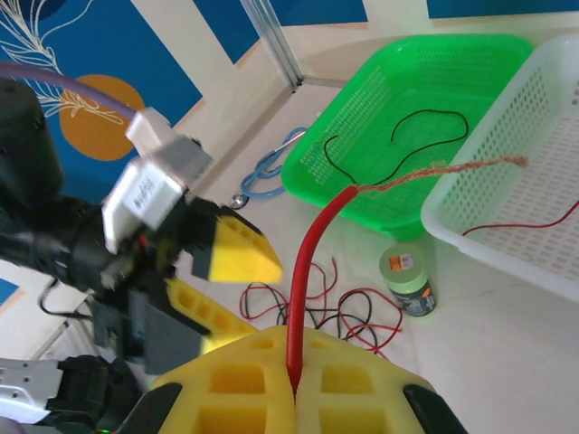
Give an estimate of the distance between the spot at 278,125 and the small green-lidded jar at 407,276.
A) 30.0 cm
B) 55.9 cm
B)
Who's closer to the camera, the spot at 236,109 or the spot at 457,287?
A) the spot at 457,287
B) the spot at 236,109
A)
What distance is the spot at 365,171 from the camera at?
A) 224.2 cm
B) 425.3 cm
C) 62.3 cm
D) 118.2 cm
C)
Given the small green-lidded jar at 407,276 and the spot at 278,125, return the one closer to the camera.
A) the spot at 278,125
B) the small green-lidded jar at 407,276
B)
